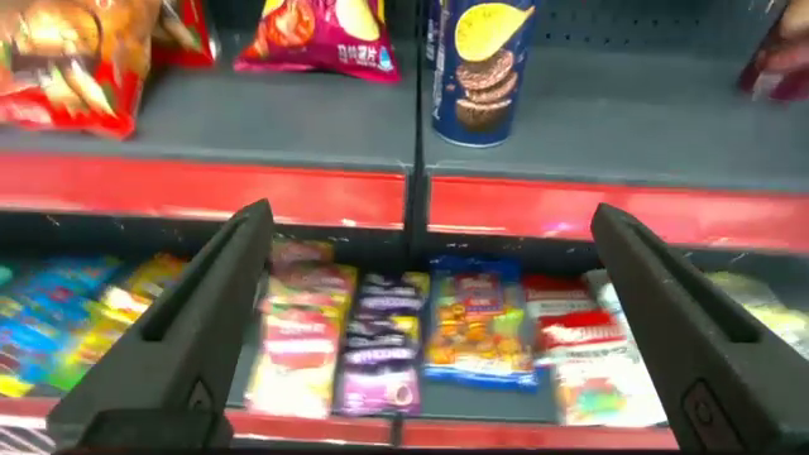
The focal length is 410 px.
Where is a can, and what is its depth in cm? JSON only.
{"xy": [484, 27], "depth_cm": 26.3}
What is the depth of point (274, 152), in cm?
29.5
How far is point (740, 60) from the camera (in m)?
0.511
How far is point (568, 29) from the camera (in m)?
0.503
